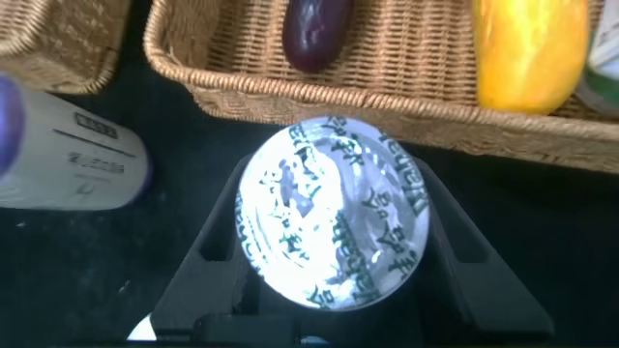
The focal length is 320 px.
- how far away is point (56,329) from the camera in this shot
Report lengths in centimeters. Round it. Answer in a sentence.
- The picture puts point (56,329) at a depth of 23 centimeters.
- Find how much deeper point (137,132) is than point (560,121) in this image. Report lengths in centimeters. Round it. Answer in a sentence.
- The front-to-back separation from point (560,121) back to point (137,132) is 9 centimeters.
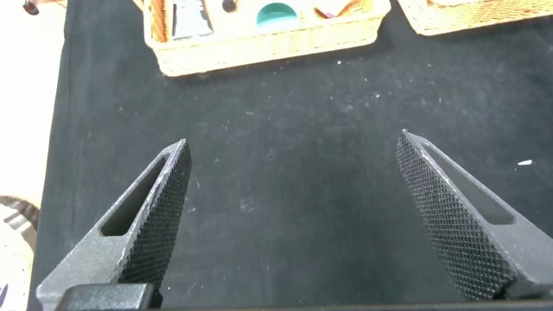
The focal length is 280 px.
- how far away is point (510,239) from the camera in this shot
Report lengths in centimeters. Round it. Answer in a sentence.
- The picture puts point (510,239) at a depth of 7 centimeters.
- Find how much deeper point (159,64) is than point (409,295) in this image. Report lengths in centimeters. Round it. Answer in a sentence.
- The front-to-back separation from point (409,295) back to point (159,64) is 12 centimeters.
